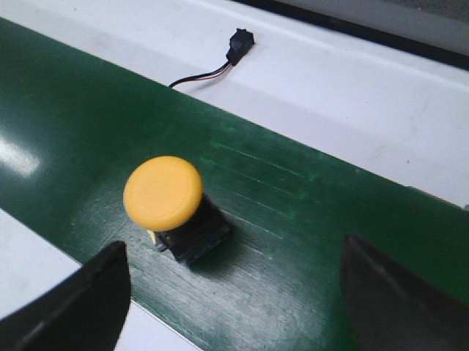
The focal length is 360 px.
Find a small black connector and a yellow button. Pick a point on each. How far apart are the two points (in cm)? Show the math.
Small black connector: at (242, 42), depth ≈ 38.4 cm
Yellow button: at (163, 190), depth ≈ 17.1 cm
Gap across the image ≈ 15.0 cm
Depth gap = 38.4 - 17.1 = 21.3 cm
Distance = √(gap across the image² + depth gap²) = √(15.0² + 21.3²) = 26.1 cm
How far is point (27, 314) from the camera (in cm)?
7.3
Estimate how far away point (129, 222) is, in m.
0.246
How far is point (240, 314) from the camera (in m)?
0.210
